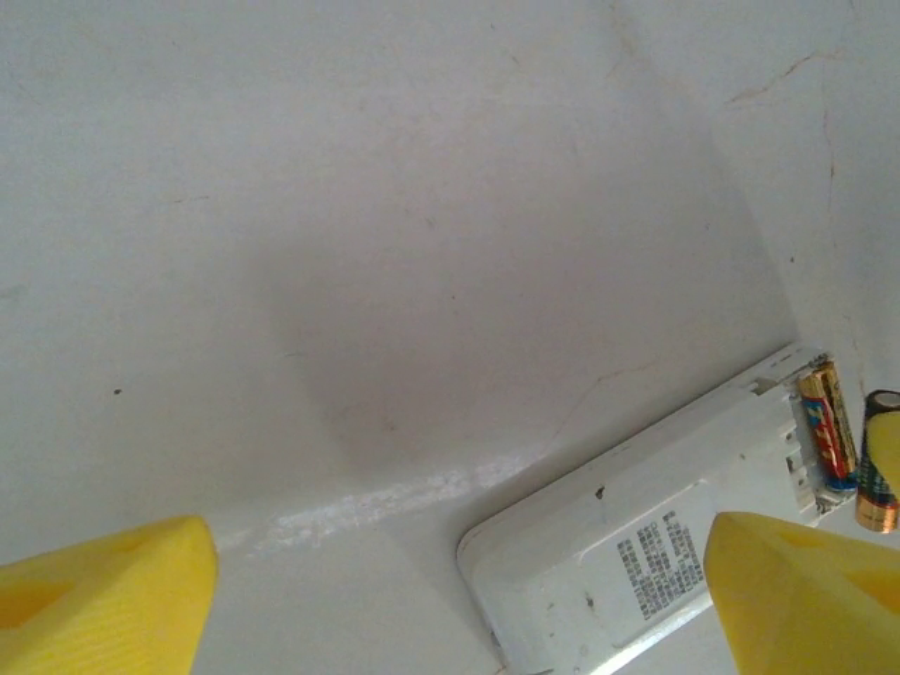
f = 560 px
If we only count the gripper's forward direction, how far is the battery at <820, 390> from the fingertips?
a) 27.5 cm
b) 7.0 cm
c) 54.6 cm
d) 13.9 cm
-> b
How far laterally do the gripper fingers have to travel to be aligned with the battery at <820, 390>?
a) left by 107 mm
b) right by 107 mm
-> b
